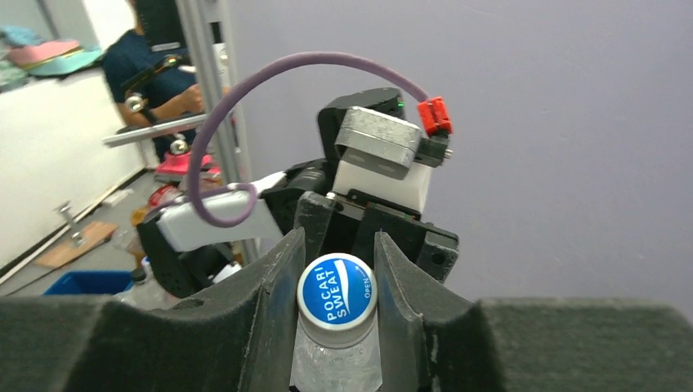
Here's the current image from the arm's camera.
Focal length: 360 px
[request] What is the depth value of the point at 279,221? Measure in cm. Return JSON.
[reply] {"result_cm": 34.5}
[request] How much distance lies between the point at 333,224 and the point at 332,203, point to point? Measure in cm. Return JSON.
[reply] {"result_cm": 2.1}
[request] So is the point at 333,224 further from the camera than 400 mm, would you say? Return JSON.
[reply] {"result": false}
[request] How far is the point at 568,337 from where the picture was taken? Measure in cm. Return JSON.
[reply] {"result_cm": 3.1}
